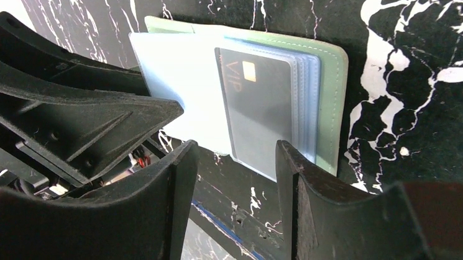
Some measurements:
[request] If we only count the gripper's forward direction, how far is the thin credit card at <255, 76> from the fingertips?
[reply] 3.0 centimetres.
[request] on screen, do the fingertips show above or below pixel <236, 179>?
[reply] Above.
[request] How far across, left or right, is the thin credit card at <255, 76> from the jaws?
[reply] Right: 1.2 centimetres.
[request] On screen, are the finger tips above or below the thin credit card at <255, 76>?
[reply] Below.
